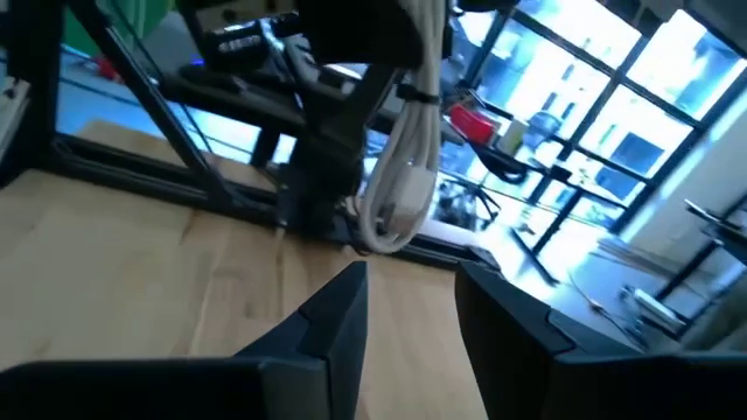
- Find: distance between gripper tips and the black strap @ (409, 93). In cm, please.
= 7.4
